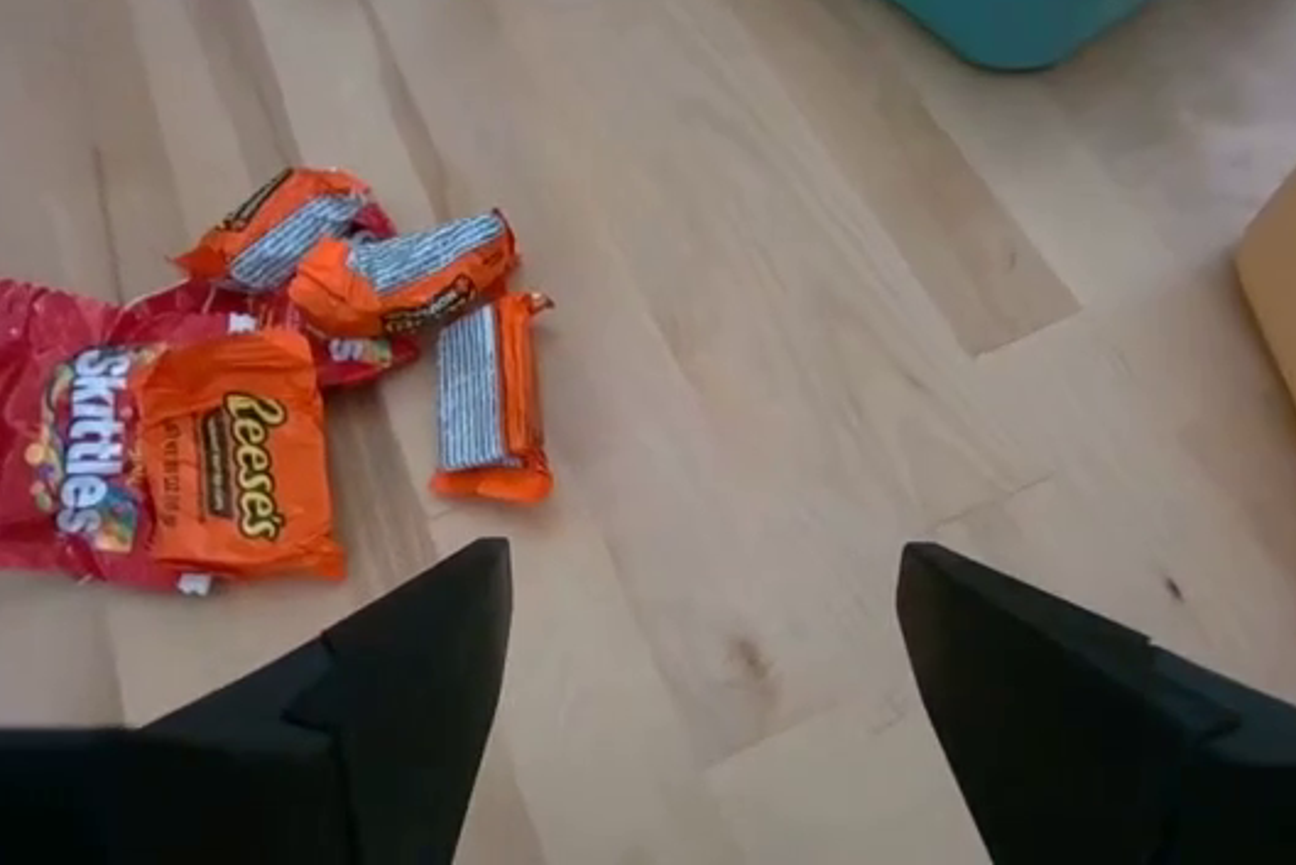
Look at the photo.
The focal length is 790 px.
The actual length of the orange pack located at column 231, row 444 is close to 3 inches.
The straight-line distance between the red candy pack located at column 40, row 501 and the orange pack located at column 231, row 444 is 2 inches.
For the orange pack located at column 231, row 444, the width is 2 inches.
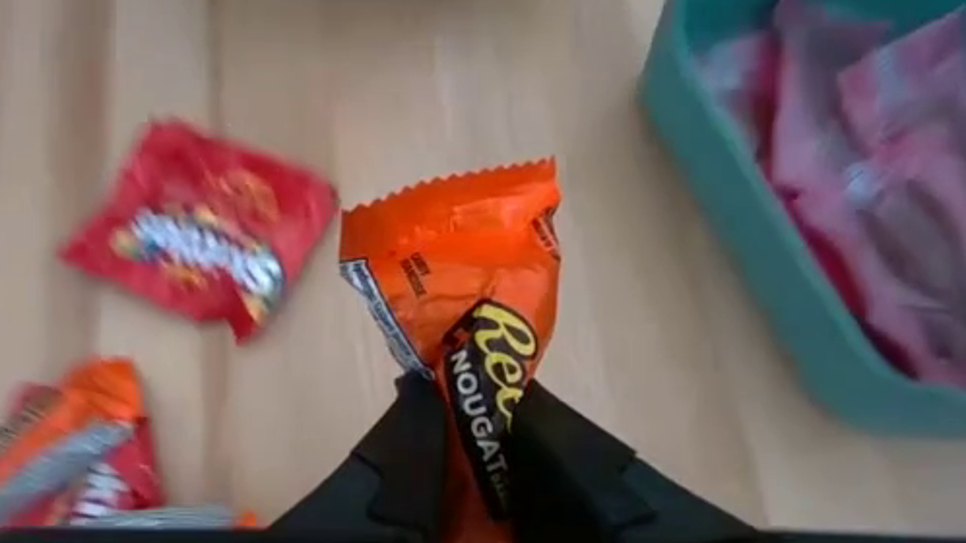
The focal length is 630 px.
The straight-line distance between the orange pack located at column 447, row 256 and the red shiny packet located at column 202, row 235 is 6 inches.
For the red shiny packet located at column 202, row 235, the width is 3 inches.
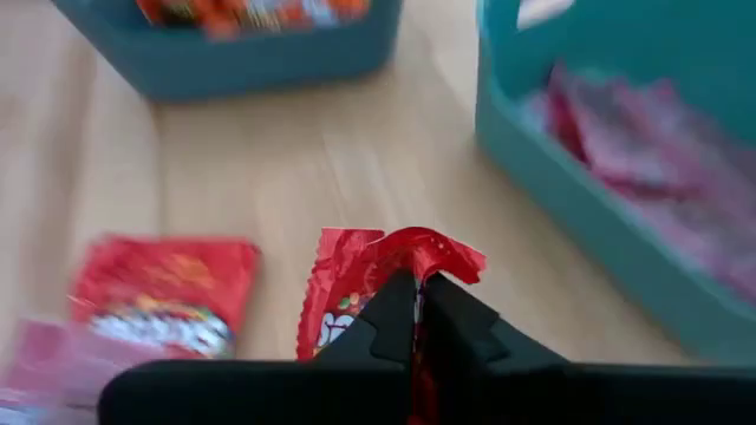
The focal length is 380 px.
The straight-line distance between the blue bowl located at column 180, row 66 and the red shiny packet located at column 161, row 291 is 5 inches.
